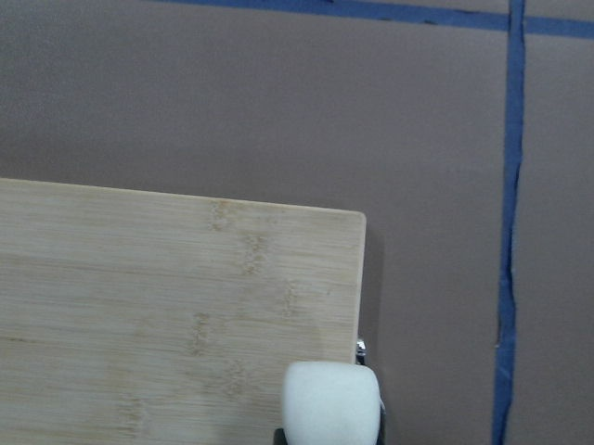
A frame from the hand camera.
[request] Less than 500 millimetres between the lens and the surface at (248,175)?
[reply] yes
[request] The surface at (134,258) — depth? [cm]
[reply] about 19.9 centimetres
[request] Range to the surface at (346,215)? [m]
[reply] about 0.203 metres
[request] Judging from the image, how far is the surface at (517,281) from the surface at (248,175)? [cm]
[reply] about 14.6 centimetres
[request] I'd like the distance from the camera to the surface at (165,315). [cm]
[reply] about 19.6 centimetres
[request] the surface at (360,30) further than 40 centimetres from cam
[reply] no
